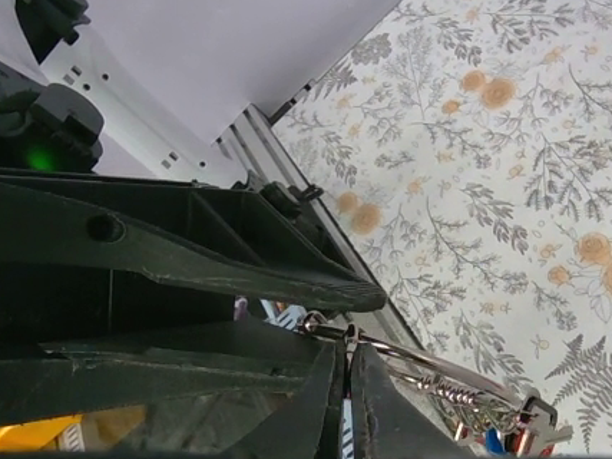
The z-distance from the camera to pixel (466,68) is 665 mm.
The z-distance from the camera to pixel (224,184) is 546 mm.
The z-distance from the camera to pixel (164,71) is 806 mm.
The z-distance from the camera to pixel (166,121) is 534 mm.
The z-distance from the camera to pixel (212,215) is 191 mm.
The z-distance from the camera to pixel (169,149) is 531 mm.
